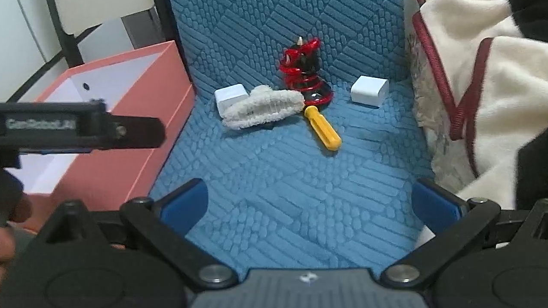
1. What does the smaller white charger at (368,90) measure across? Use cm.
5.2
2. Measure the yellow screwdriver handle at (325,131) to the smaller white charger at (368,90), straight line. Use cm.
9.5
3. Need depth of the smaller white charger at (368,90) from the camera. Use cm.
44.1
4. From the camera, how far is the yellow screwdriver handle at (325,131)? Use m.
0.393
